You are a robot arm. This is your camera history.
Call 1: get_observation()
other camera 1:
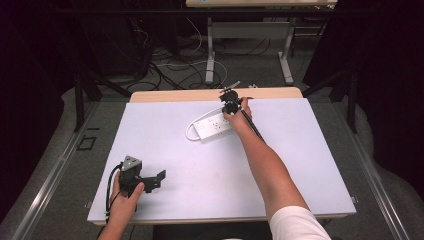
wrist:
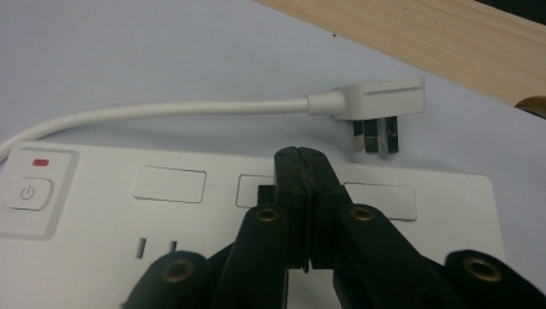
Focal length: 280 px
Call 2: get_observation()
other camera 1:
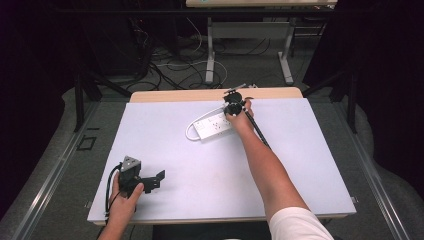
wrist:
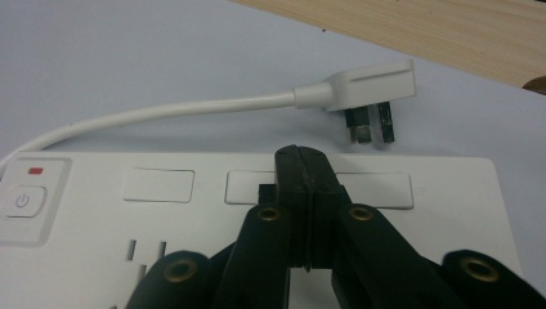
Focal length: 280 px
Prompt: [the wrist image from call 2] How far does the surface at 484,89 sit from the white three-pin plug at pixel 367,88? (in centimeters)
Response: Somewhere around 8.2 centimetres.

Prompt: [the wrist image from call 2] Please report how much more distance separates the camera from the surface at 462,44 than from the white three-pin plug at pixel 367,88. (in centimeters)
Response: It's 7.4 centimetres deeper.

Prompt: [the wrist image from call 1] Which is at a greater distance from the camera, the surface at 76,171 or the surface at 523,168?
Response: It's the surface at 523,168.

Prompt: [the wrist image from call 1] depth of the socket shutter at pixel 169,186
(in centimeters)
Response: Close to 12.0 centimetres.

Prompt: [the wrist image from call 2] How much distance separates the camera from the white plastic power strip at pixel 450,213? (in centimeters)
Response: Around 10.5 centimetres.

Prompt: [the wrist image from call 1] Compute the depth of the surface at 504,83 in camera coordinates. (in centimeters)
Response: Around 19.0 centimetres.

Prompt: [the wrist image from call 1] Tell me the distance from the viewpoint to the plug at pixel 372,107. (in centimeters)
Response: Close to 12.1 centimetres.

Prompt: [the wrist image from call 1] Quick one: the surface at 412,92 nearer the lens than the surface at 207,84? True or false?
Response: True.

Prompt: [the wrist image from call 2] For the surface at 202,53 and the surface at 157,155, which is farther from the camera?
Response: Probably the surface at 202,53.

